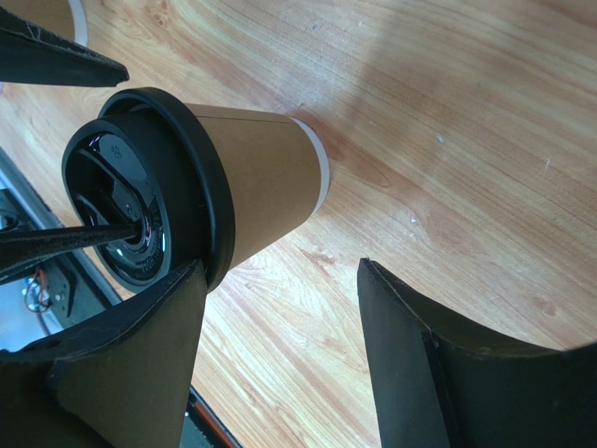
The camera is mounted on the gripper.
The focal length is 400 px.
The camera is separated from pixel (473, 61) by 6.4 in.
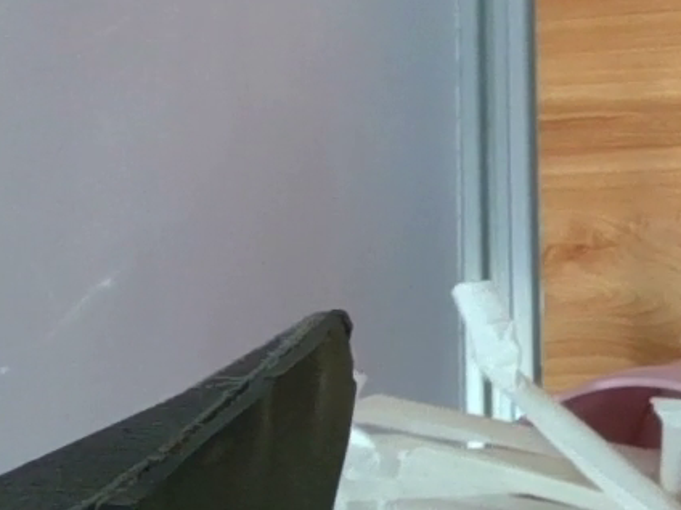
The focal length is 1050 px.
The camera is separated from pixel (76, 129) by 12.9 in.
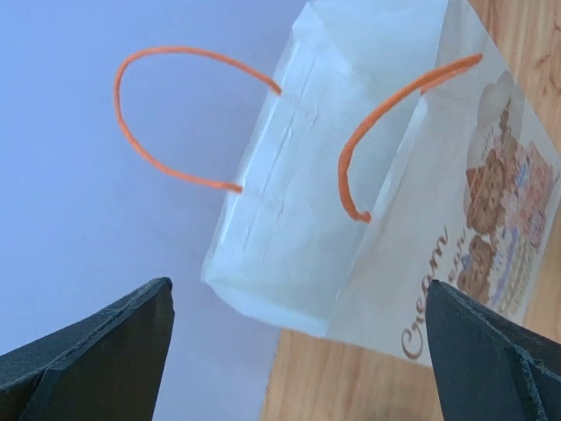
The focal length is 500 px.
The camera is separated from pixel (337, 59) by 15.4 in.
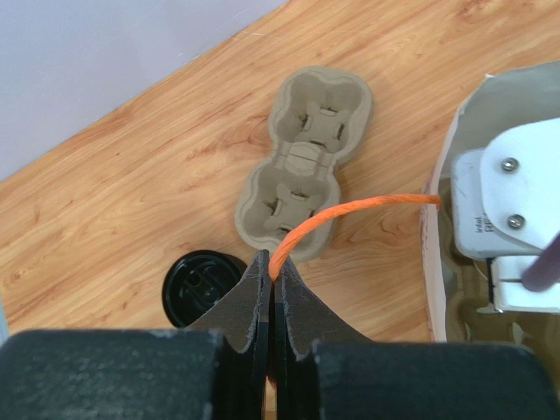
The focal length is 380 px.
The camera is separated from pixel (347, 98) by 16.9 in.
